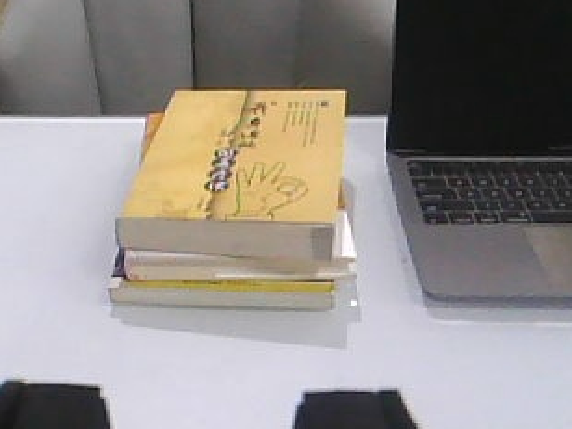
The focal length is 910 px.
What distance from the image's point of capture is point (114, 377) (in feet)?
1.81

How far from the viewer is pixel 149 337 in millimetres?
587

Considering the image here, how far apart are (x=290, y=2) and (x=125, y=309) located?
599 millimetres

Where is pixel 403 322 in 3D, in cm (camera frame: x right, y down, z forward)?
(7.8, 7.1, 61.0)

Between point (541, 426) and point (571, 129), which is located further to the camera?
point (571, 129)

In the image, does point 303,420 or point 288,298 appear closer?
point 303,420

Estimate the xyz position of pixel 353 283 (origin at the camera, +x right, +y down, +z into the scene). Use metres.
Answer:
(0.047, 0.048, 0.646)

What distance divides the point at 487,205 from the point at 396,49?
15.1 cm

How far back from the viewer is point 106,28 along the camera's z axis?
1.08 m

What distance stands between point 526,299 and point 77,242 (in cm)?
32.5

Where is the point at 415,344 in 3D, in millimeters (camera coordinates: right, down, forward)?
(82, 83, 590)

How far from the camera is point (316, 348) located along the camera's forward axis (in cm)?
58.5

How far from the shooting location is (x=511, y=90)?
785 millimetres

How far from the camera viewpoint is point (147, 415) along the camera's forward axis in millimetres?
526

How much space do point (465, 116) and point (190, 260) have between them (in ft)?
1.00

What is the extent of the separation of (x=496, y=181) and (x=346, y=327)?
229 millimetres

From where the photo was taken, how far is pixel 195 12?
113.3 cm

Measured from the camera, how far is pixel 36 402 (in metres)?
0.11

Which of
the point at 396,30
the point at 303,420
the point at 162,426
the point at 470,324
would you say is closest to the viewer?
the point at 303,420

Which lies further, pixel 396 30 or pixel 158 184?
pixel 396 30

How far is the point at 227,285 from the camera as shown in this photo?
0.61 meters

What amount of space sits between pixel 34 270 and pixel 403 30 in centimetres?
35.5

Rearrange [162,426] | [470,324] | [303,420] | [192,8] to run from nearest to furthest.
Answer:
[303,420] < [162,426] < [470,324] < [192,8]
